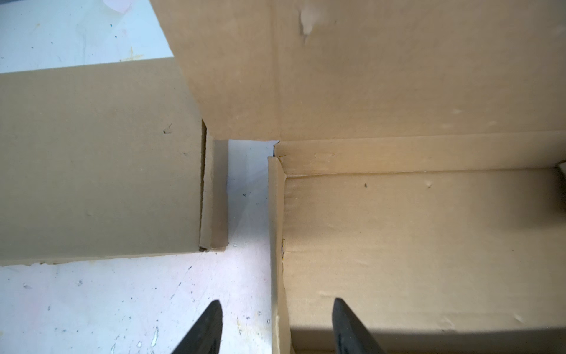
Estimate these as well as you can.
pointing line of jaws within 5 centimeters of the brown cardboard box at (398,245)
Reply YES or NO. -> NO
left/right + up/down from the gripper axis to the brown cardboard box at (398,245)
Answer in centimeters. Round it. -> 12 to the right; 4 down
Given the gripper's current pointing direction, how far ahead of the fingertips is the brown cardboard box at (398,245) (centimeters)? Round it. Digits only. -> 9
